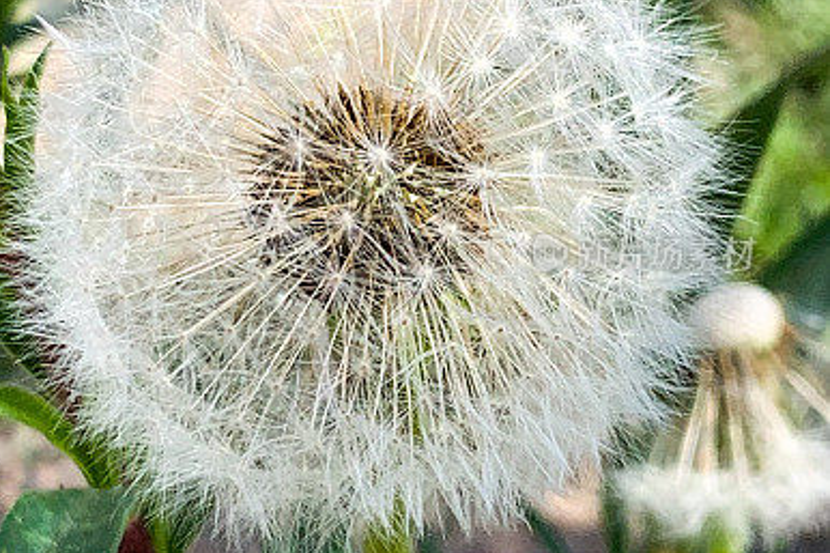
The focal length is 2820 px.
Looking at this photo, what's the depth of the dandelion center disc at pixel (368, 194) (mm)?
It's 191 mm away.
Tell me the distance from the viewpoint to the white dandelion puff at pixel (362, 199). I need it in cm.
19.1 cm or so.
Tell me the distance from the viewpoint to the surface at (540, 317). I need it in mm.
Its depth is about 188 mm.
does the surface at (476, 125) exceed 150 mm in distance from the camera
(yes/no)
yes
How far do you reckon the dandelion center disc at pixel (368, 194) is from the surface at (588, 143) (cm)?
Close to 1.7 cm.
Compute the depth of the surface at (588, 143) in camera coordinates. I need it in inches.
Looks like 7.8 in.
